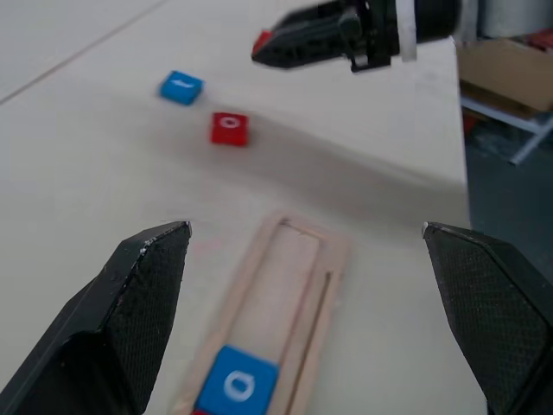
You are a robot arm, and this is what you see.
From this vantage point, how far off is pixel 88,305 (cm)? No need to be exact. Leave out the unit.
6
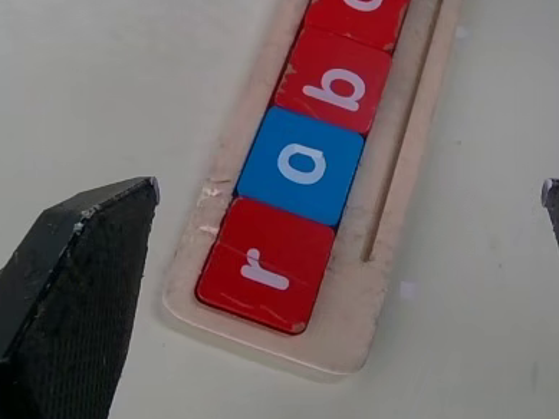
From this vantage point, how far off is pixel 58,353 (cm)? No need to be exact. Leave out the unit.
7
